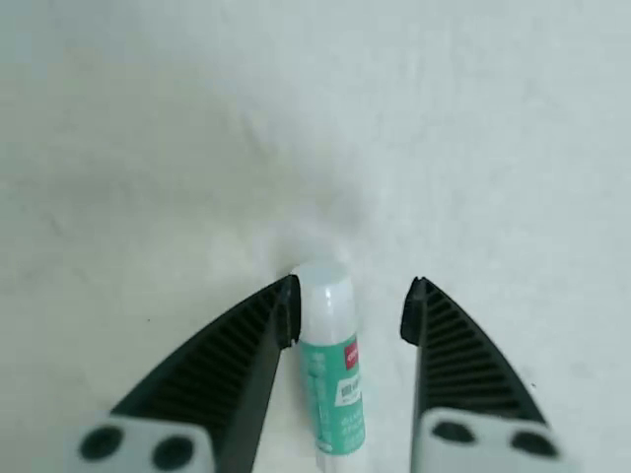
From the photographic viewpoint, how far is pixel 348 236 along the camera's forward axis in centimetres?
15.9

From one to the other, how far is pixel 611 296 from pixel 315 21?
142 mm

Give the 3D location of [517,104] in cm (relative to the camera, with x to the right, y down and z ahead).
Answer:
(6.1, -4.2, 14.3)

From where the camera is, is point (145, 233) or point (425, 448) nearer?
point (425, 448)

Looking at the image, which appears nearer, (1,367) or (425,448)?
(425,448)

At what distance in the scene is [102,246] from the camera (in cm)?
16.1

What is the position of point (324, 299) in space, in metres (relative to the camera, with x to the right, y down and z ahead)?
(0.000, 0.019, 0.138)

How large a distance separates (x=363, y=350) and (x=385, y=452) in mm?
51

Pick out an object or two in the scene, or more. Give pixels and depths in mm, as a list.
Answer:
- glue stick (330, 366): 148 mm

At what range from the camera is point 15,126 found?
148 mm

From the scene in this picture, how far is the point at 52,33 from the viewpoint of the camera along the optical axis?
138mm

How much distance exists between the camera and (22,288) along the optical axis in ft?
0.549

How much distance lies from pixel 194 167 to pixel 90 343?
0.084 metres

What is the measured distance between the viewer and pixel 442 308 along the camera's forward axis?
0.383 feet

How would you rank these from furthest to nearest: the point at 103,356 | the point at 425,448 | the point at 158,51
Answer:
the point at 103,356
the point at 158,51
the point at 425,448

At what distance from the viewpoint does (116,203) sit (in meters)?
0.156

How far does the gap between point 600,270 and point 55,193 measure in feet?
0.639

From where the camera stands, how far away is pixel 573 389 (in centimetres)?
17.7
